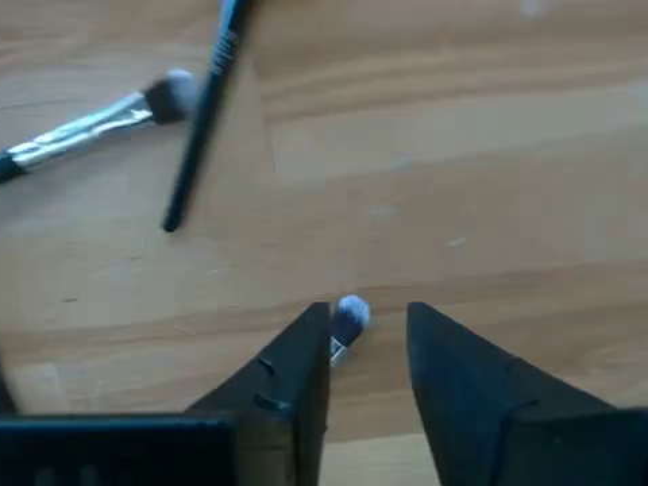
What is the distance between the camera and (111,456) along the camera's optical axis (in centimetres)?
3.6

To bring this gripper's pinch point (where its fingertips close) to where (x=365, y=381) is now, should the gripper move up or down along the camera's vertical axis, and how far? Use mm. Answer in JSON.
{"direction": "down", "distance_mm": 25}

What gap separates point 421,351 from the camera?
9.2cm

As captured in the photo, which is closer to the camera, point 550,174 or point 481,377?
point 481,377

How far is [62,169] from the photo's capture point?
0.130m

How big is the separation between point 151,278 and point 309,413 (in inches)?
3.40

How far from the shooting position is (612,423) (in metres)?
0.040

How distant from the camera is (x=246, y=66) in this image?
0.118 metres

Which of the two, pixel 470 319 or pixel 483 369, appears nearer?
pixel 483 369

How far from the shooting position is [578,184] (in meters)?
0.119

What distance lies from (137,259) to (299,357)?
0.268 feet

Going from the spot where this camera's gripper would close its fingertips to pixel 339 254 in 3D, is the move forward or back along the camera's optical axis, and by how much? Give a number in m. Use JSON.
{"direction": "forward", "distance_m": 0.021}

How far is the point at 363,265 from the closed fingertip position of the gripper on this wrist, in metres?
0.024

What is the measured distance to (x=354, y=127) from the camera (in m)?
0.120

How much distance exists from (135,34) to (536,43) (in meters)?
0.105

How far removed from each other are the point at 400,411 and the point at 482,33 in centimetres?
11.3

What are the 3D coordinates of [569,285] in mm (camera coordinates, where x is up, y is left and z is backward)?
(-12, -71, -126)

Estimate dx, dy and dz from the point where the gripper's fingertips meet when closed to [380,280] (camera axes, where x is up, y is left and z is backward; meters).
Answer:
(0.008, -0.004, -0.022)

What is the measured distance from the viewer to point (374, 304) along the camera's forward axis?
0.436ft

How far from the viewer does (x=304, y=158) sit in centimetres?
12.3

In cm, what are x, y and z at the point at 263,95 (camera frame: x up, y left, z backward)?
(4.0, 1.6, -12.0)

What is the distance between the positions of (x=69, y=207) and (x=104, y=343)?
45 millimetres

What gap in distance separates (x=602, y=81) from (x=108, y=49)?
0.131m

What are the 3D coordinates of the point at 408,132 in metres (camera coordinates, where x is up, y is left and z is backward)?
(0.030, -0.023, -0.119)

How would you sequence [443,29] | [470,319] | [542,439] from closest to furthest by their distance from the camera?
[542,439] < [443,29] < [470,319]

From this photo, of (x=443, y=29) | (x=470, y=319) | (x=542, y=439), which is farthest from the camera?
(x=470, y=319)

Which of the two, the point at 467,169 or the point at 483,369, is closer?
the point at 483,369
